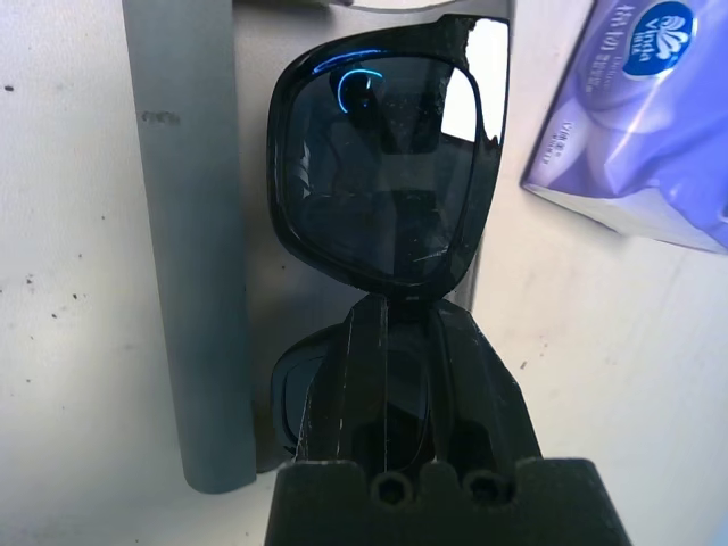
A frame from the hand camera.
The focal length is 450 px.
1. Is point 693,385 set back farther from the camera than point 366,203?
yes
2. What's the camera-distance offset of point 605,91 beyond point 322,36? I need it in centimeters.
4.0
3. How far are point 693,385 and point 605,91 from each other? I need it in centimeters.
40.6
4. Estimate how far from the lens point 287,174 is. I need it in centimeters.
10.6
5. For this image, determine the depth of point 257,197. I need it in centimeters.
14.3
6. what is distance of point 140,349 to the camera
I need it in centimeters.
13.9
